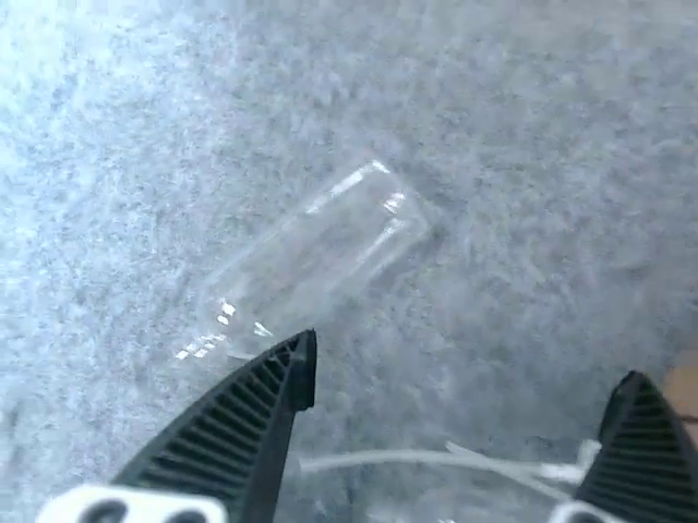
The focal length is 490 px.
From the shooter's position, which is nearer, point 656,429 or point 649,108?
point 656,429

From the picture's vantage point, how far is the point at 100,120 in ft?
0.826

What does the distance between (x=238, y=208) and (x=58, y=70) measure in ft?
0.441

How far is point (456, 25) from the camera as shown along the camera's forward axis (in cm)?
23.8

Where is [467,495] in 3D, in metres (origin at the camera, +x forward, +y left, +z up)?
(0.189, -0.041, -0.090)

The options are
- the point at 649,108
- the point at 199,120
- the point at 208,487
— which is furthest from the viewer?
the point at 199,120

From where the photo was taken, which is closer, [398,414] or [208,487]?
[208,487]

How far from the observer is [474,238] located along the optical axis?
213 mm

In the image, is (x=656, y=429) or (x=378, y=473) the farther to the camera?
(x=378, y=473)

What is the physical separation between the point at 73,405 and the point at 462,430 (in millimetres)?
170

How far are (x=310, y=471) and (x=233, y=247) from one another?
10.2cm

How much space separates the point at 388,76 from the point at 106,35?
15.6 cm

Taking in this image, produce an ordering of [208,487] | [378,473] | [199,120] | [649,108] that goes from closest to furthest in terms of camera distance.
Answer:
[208,487]
[378,473]
[649,108]
[199,120]

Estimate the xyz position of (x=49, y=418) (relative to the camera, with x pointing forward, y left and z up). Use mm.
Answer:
(219, 138, -70)

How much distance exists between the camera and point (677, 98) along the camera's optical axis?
0.216 metres

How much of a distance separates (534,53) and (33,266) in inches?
10.19

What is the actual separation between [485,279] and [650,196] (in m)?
0.077

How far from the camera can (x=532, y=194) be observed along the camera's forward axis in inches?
8.43

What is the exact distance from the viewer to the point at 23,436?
21.9 centimetres

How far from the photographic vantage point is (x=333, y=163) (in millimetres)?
230

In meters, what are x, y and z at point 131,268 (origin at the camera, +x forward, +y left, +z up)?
(0.231, 0.107, -0.003)

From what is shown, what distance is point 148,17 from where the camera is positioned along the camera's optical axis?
263 mm

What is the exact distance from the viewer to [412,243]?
216 millimetres
